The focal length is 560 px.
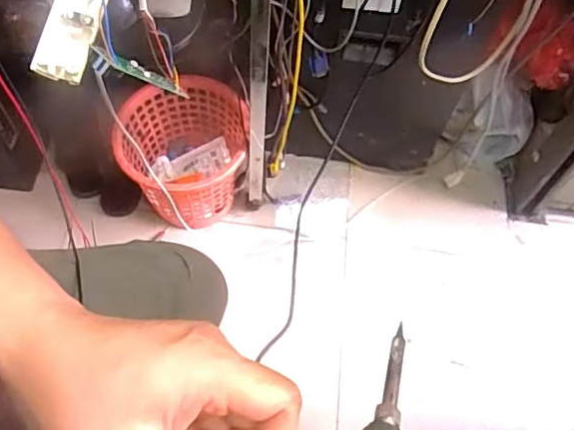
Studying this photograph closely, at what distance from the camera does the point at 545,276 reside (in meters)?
1.315

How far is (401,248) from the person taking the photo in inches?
51.26

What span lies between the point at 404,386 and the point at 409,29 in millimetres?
668

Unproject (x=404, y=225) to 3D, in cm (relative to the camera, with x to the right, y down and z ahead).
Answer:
(25.9, 1.8, 133.0)

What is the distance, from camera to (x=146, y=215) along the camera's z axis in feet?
4.157

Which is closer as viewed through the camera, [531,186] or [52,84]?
[52,84]

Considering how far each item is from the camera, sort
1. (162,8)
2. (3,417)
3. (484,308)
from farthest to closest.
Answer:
(484,308), (162,8), (3,417)

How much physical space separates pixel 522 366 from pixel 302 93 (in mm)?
687

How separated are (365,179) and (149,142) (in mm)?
524

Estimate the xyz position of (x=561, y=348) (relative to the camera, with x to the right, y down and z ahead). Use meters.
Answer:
(0.536, 0.257, 1.248)

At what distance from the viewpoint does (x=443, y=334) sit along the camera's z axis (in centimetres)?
122.0

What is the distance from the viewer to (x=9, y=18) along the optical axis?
0.604 meters

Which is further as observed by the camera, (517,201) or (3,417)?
(517,201)

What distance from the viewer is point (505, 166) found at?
1.410 metres

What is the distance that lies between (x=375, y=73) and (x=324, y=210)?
0.364 m

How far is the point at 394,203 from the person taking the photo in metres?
1.351

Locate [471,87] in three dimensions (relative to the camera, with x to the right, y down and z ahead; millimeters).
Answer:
(390, -281, 1247)

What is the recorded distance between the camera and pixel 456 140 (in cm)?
133.9

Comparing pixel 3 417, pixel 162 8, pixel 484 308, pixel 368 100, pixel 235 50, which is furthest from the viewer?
pixel 484 308

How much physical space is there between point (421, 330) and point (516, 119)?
519 mm

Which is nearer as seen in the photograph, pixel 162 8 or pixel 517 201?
pixel 162 8

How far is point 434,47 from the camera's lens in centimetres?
89.8

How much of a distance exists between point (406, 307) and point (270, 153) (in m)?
0.437
